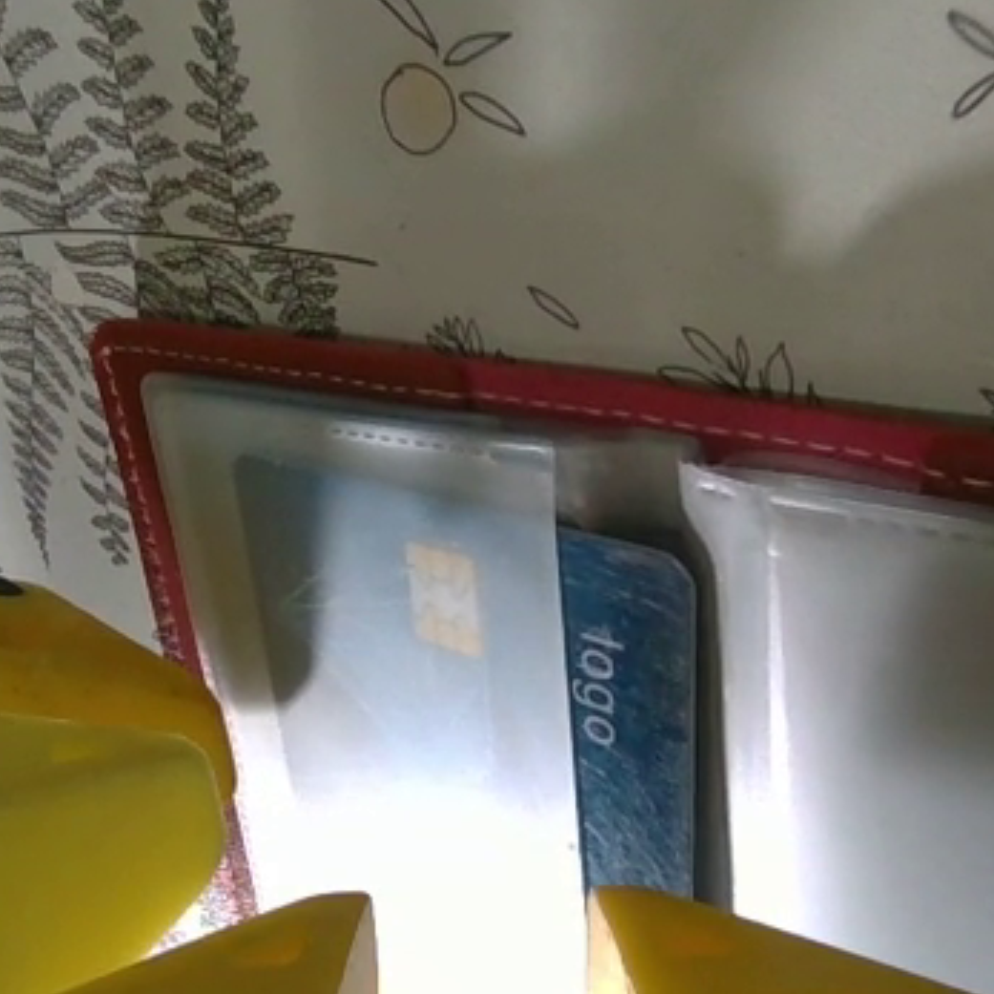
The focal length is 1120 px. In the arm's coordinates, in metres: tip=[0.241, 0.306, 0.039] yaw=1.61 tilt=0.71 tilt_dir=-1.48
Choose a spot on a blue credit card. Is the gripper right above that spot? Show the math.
Blue credit card: at (628, 597)
Spot straight below the gripper: (630, 804)
Offset right in the picture ≈ -0.001 m
Offset up in the picture ≈ 0.023 m
Picture right, in the arm's axes = (cos(yaw), sin(yaw)) = (cos(1.61), sin(1.61)) = (-0.039, 0.999)
Picture up, in the arm's axes = (-sin(yaw), cos(yaw)) = (-0.999, -0.039)
Move = offset right × picture right + offset up × picture up = -0.001 × (-0.039, 0.999) + 0.023 × (-0.999, -0.039) = (-0.023, -0.002) m
Target = tip + move = (0.241, 0.306) + (-0.023, -0.002) = (0.218, 0.304) m
Length of the move = √((-0.023)² + (-0.002)²) = 0.023 m
Lined up (within 0.02 m)? 0.023 ≥ 0.02, so no
